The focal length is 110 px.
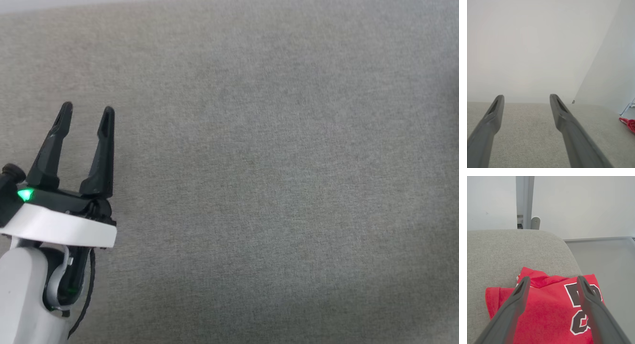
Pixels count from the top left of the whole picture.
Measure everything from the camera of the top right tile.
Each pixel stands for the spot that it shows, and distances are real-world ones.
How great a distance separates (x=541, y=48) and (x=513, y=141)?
395mm

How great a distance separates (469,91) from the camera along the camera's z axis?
414 mm

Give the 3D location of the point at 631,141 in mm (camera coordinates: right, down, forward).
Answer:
(255, 184, 416)

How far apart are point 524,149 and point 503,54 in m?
0.351

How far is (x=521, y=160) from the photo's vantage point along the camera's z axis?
20.2 cm

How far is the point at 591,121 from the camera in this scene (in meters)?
0.434

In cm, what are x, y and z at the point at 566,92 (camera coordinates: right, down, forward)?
(9.3, 4.8, 73.7)

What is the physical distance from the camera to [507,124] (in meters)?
0.271

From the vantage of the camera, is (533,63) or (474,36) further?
(533,63)

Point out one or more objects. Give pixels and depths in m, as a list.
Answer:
- pale wall (495, 46): 0.400 m

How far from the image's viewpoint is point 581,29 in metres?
0.567

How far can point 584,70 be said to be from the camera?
73.3 centimetres

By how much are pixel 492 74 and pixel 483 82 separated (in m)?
0.050

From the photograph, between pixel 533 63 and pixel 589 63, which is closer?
pixel 533 63

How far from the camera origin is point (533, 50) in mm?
492

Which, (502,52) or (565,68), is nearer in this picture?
(502,52)

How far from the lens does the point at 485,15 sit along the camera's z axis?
336 millimetres

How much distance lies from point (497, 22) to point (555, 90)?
45.3cm
